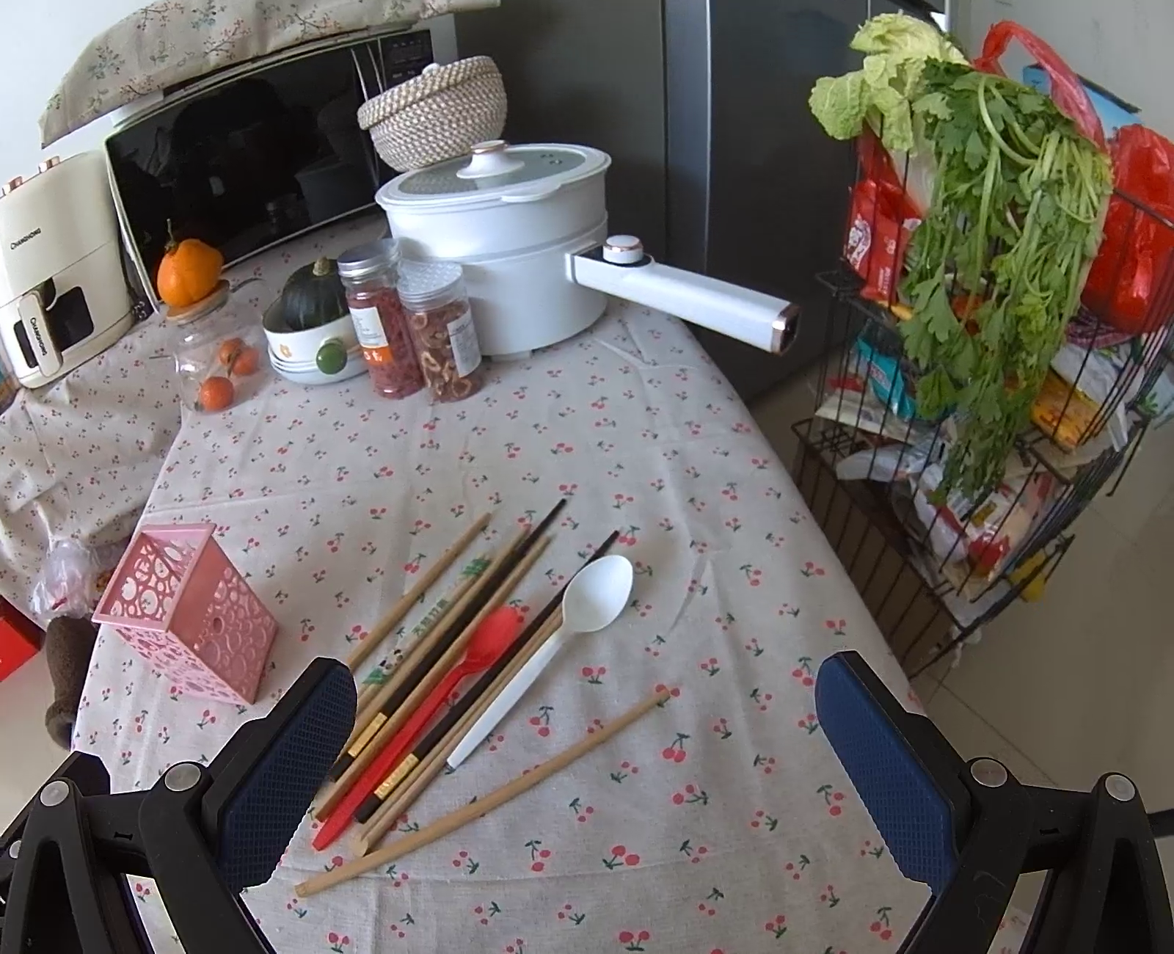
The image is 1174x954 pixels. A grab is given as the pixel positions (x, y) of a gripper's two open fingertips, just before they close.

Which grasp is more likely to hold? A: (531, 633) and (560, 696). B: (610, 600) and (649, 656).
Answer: A

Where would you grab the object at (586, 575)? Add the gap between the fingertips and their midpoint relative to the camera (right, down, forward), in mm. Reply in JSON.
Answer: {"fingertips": [[533, 640], [570, 671]], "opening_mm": 31, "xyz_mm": [-22, 94, 308]}

